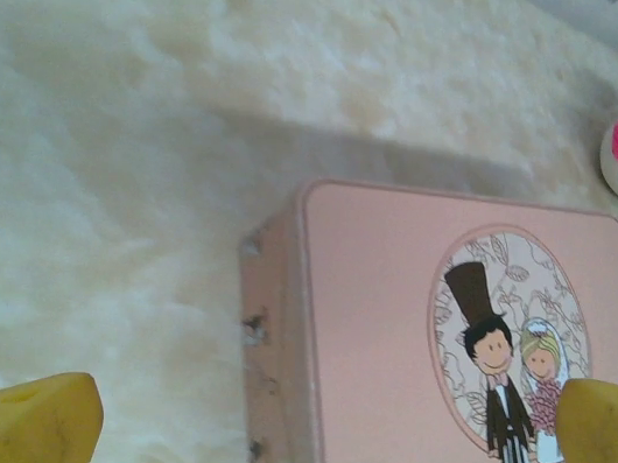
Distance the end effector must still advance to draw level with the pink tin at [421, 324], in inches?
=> 3.9 in.
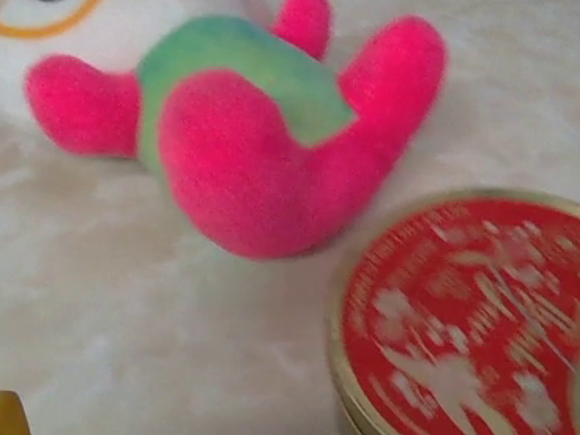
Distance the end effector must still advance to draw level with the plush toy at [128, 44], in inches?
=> 6.2 in.
